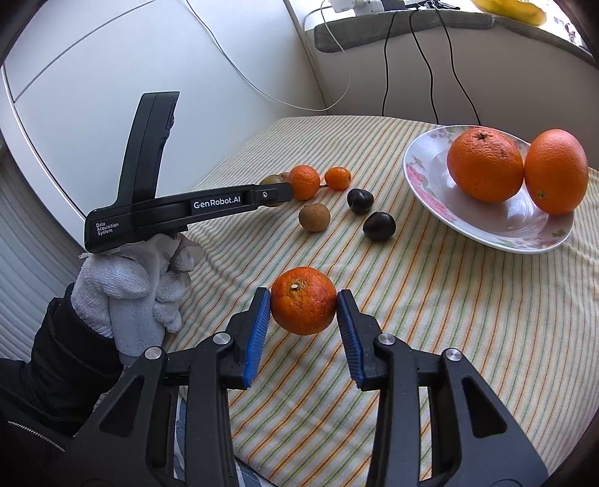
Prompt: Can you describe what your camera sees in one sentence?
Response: A black gripper holds an orange fruit over a striped cloth, with a plate of orange fruits, some small round items and a gloved hand with another black gripper device nearby.

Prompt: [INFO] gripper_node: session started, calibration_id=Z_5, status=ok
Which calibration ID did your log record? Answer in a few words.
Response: The calibration ID is Z_5.

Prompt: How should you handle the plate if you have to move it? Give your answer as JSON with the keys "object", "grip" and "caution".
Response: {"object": "plate", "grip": "firm but gentle, at the rim", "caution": "keep it level so nothing rolls off, and set it down softly"}

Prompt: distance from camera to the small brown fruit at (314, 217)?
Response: roughly 200mm

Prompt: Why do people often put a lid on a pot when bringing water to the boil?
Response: A lid keeps heat and steam in, so the water boils sooner.

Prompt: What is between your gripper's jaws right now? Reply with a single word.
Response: Orange

